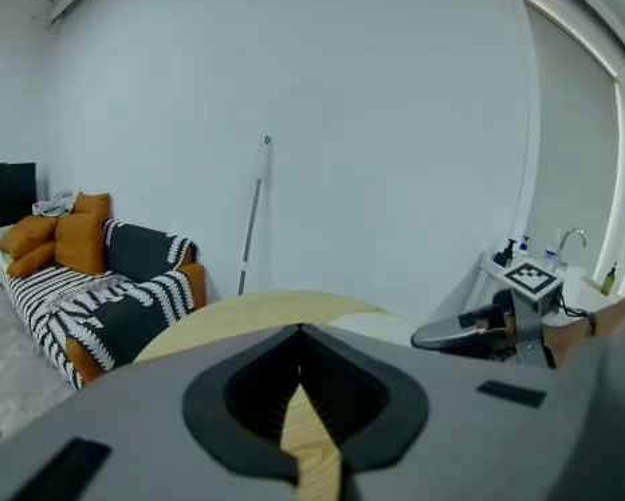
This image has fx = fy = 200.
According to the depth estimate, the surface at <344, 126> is 672 millimeters from the camera.
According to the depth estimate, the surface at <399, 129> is 653 millimeters from the camera.
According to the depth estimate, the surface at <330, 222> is 804 millimeters from the camera.
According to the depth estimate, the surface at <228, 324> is 385 millimeters from the camera.
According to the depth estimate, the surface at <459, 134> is 627 millimeters from the camera.
